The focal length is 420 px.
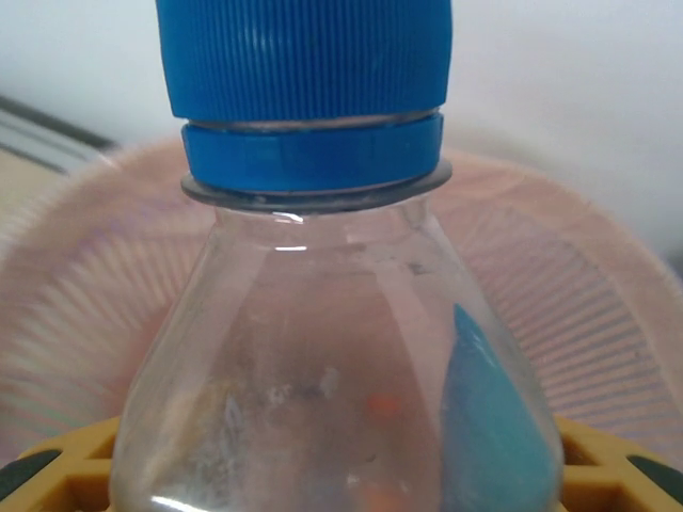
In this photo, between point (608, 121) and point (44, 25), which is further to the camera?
point (44, 25)

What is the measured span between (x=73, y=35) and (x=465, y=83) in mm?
402

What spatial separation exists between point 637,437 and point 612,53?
0.24 meters

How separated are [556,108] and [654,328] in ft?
0.67

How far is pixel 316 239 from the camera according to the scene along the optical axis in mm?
72

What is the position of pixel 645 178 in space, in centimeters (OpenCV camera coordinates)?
(25.6, -6.3, 34.9)

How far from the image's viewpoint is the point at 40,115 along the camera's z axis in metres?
0.54

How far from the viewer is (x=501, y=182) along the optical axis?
0.17 meters

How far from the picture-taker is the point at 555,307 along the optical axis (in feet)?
0.72

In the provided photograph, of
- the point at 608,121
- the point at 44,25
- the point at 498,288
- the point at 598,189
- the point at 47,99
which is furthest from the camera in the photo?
the point at 47,99

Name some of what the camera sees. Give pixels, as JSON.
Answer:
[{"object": "clear blue-capped bottle", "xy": [331, 373]}]

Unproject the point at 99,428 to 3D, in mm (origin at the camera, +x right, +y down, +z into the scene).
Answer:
(-41, 30, 71)

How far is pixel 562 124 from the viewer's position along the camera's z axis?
33.4 centimetres

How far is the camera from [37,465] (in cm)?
6.0

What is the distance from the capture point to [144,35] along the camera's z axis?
40.5 centimetres

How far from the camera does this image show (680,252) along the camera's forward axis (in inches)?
15.67

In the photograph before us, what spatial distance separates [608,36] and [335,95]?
306 mm

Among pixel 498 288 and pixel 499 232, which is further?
pixel 498 288
